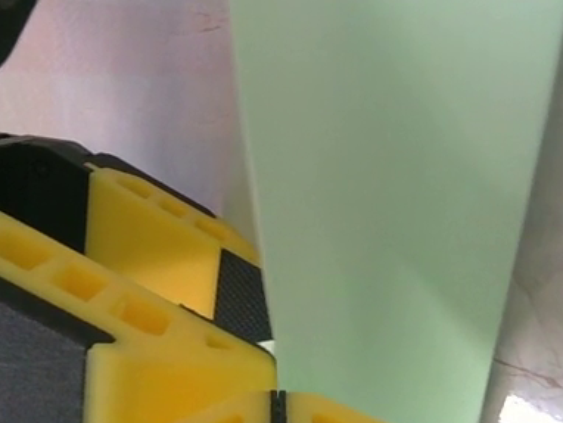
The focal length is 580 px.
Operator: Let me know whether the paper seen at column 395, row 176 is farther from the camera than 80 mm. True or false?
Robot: true
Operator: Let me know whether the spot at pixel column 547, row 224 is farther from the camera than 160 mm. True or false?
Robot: false
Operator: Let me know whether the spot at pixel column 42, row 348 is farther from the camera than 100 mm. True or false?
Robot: false
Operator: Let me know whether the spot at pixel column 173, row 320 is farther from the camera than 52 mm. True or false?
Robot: true
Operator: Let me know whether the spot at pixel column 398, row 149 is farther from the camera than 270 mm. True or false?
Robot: false
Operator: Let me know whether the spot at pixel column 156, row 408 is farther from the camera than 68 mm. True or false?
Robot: true
